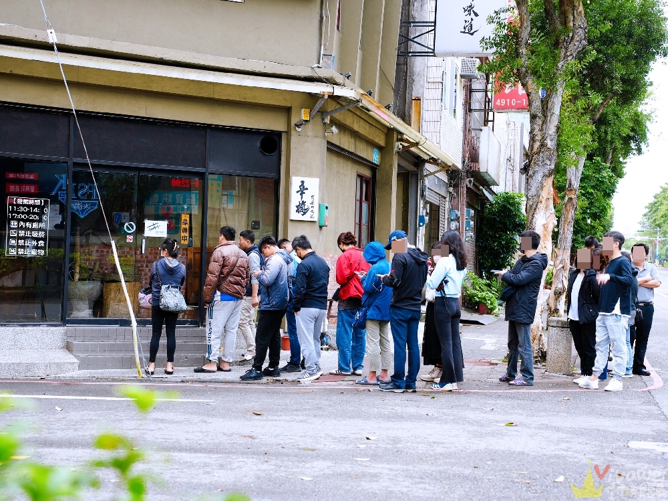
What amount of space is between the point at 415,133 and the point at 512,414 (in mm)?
9520

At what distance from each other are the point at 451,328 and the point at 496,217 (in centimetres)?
2021

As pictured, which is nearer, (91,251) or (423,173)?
(91,251)

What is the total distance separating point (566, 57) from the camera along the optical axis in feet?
40.6

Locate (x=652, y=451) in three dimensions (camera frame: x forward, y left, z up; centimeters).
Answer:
(651, -267, -169)

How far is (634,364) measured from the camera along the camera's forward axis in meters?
11.7

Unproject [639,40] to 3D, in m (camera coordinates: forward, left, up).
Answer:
(22.12, -8.71, 5.98)

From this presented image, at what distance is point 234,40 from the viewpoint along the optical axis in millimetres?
13008

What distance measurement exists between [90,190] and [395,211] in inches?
322

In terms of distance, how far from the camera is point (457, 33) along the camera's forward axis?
16266 mm

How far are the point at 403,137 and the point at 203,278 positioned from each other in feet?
22.7

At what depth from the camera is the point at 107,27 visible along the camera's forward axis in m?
12.2

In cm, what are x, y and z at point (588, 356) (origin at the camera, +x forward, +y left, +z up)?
(1083, -356, -148)

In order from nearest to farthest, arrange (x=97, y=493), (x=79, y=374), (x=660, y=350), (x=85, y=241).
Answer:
(x=97, y=493) → (x=79, y=374) → (x=85, y=241) → (x=660, y=350)

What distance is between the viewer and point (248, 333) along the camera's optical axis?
1188cm

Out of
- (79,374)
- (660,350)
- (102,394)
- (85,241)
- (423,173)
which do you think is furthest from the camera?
(423,173)

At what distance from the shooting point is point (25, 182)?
11883 mm

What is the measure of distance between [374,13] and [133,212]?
718cm

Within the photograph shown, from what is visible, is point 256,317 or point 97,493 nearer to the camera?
point 97,493

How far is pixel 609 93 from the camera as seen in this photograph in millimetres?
22312

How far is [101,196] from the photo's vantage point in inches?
489

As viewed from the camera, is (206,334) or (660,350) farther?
(660,350)

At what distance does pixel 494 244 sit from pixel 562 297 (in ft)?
53.5
